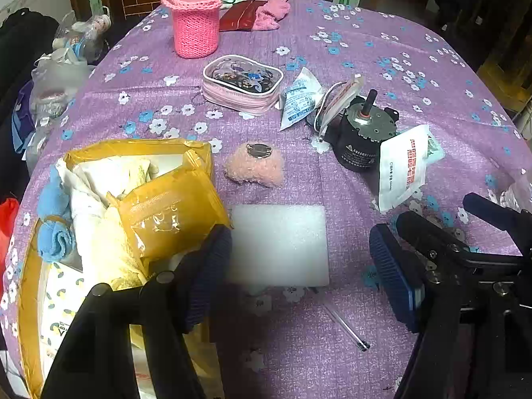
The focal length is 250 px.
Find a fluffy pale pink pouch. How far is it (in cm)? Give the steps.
Location: (255, 168)
Edge pixels: (226, 159), (283, 167)
Apparent size = sqrt((283 - 226)^2 + (167 - 159)^2) = 58 px
Actual size: about 5.5 cm
Distance from the camera = focal length * actual size / apparent size = 250 * 5.5 / 58 = 23.7 cm
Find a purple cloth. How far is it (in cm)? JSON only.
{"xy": [352, 33], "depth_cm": 48.9}
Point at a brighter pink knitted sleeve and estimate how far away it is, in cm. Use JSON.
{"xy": [195, 28], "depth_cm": 30.6}
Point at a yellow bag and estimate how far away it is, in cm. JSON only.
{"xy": [168, 213], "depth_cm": 13.6}
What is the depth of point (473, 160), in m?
0.30
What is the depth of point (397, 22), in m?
0.60
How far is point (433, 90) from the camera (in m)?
0.41
